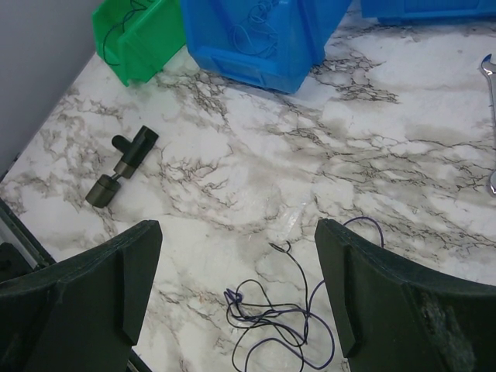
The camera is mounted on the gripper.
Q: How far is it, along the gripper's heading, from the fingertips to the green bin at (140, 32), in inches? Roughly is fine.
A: 14 inches.
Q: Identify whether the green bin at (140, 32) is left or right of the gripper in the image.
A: Left.
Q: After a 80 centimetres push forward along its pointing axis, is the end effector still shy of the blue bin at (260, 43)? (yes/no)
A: No.
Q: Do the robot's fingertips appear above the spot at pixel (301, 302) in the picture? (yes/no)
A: Yes.
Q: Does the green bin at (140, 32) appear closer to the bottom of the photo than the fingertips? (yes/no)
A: No.
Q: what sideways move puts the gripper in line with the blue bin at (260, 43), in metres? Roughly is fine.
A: 0.02 metres to the right.
